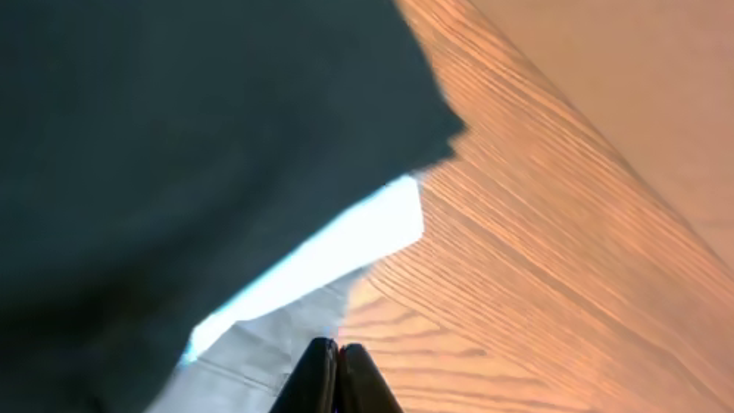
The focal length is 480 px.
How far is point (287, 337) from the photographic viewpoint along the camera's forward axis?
0.221 m

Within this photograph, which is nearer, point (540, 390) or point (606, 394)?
point (540, 390)

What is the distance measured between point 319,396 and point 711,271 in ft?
2.426

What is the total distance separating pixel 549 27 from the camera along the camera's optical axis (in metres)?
0.390

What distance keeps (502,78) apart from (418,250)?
17.7 centimetres

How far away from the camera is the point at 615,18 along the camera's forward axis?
0.354 m

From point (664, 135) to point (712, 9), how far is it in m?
0.167

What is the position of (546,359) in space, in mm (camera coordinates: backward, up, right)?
(-457, -142, 166)

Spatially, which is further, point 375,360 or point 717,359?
point 717,359

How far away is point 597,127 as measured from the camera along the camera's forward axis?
1.614ft

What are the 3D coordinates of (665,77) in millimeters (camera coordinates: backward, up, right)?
(-388, 103, 237)

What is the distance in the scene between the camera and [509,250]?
0.429 m

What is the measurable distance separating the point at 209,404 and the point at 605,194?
454 millimetres

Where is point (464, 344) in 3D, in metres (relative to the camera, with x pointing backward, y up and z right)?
(-0.398, -0.113, 0.078)

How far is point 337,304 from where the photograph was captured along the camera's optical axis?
236mm

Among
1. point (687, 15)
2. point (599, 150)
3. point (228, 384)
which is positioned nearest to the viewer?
point (228, 384)

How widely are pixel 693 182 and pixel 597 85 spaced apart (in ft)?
0.586

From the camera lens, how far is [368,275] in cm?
34.3

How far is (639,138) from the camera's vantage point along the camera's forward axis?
1.579 feet

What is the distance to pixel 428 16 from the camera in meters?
0.380

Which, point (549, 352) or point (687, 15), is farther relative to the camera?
point (549, 352)

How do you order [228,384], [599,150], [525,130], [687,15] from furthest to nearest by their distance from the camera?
[599,150] > [525,130] > [687,15] > [228,384]

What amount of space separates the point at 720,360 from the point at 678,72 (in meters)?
0.471
